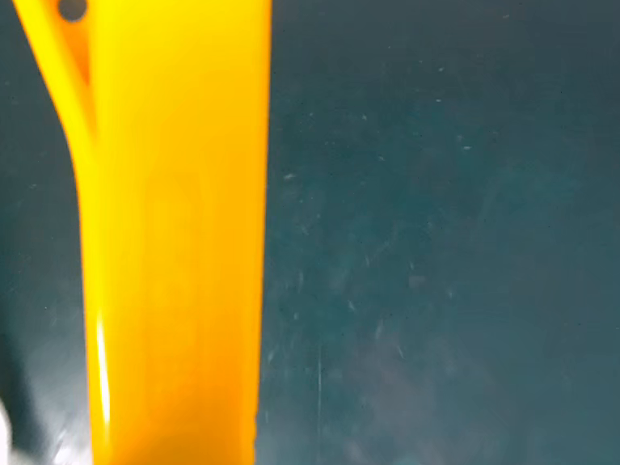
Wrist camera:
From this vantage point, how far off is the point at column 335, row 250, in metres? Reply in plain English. I'd say 0.227 m.
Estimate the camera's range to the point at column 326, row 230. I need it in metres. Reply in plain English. The point at column 326, row 230 sits about 0.225 m away.
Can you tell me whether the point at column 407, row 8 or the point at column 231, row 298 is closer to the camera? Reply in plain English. The point at column 231, row 298, by the look of it.
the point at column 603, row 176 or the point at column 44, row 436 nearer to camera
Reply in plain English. It's the point at column 44, row 436.
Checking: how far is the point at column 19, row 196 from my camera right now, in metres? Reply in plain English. Approximately 0.195 m.
